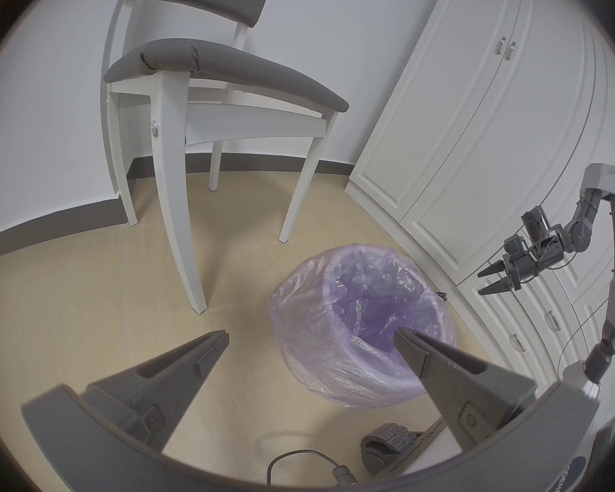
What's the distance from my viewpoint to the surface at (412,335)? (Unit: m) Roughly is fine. 0.08 m
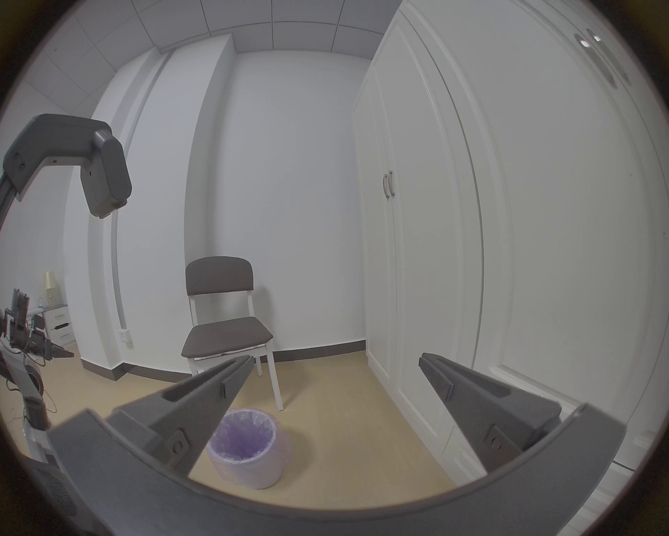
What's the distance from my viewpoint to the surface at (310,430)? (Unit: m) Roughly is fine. 0.64 m
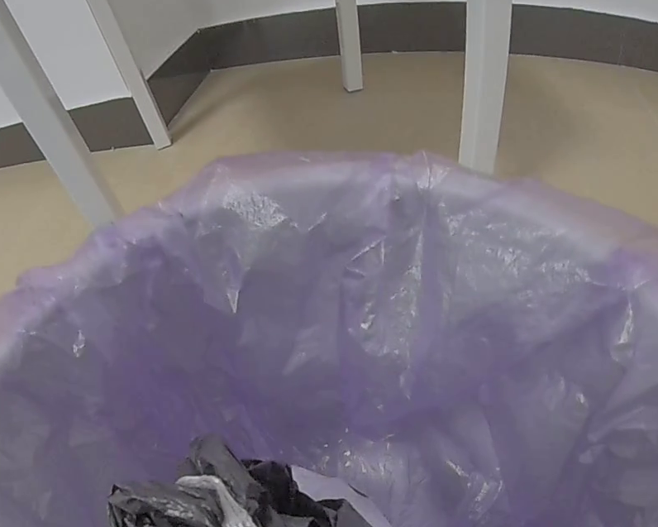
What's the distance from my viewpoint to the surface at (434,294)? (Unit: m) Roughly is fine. 0.14 m
